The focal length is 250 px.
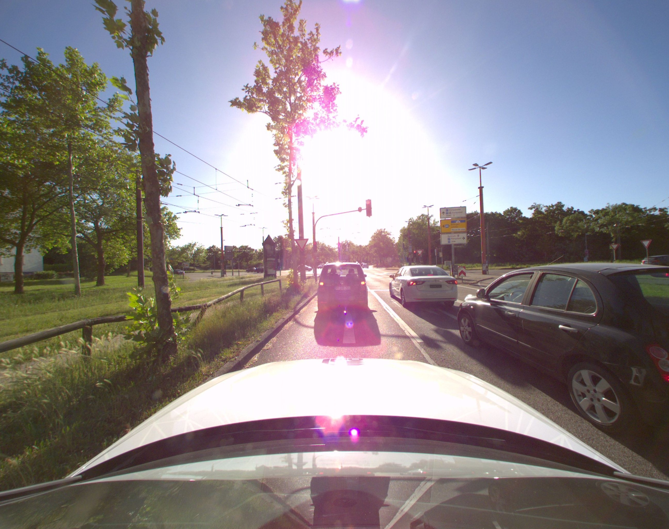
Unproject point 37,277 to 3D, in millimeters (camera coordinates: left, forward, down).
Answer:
(42450, 35260, 2003)

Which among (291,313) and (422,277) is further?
(422,277)

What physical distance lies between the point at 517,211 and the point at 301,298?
2974 inches

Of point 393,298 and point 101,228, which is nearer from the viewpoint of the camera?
point 393,298

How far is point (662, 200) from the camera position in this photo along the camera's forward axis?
3114 centimetres

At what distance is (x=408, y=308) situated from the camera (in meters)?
8.43

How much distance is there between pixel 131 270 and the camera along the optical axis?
5438 cm

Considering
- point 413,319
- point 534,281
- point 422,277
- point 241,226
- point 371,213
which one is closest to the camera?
point 534,281

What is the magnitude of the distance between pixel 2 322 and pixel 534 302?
13410mm

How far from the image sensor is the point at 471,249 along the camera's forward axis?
65.2 m

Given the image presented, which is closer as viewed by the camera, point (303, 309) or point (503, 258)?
point (303, 309)

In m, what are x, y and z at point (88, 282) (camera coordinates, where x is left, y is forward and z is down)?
(33.71, 33.62, 2.61)

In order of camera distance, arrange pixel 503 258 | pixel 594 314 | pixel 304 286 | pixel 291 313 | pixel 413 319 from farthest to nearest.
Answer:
pixel 503 258 → pixel 304 286 → pixel 291 313 → pixel 413 319 → pixel 594 314

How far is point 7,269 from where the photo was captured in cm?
3576

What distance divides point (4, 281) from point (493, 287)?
47.1 m

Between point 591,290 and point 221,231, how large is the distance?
5598 cm

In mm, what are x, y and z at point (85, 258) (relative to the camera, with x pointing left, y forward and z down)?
(36553, 36079, -628)

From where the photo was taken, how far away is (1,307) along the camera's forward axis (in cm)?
862

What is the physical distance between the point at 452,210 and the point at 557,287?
2085 cm

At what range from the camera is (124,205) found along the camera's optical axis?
24.1 metres

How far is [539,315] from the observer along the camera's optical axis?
296 centimetres

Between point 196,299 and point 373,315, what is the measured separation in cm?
873

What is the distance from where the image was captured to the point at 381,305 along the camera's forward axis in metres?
8.64
